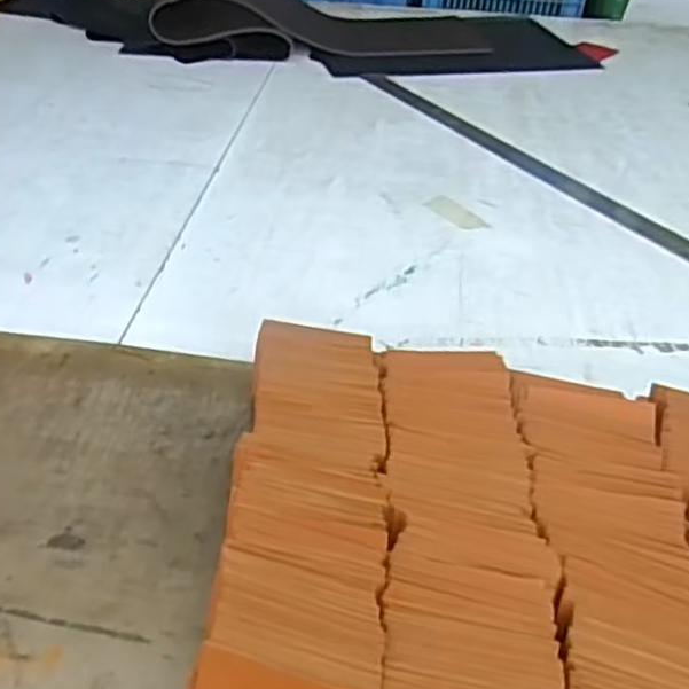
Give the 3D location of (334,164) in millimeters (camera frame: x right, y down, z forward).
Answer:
(-13, -224, 987)

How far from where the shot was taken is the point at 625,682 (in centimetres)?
38.5

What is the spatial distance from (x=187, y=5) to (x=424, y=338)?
0.811 m

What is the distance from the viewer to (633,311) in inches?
30.54

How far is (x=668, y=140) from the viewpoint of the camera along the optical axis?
3.660 feet

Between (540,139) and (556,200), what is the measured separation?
18.0cm

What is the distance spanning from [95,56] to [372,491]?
1.038 metres

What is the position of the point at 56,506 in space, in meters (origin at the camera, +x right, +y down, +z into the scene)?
(-0.189, 0.106, 0.522)

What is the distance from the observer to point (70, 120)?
104.0 centimetres

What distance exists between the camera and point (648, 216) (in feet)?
3.061

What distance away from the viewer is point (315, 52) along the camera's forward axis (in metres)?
1.331

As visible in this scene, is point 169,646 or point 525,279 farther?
point 525,279

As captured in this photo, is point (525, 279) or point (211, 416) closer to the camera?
point (211, 416)

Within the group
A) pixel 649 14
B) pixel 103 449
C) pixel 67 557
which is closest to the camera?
pixel 67 557

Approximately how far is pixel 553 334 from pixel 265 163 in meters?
0.422

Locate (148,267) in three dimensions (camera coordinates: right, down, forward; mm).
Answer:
(-192, -75, 771)

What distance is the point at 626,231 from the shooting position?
0.891m

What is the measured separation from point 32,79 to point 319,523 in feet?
3.221

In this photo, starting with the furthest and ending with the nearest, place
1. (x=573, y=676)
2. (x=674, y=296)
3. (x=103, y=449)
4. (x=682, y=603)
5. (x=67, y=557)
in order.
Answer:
1. (x=674, y=296)
2. (x=103, y=449)
3. (x=67, y=557)
4. (x=682, y=603)
5. (x=573, y=676)

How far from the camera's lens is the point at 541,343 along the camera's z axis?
72.7cm

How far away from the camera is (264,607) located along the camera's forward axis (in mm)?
389

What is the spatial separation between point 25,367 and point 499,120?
0.771 meters

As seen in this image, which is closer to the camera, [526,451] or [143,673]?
[143,673]
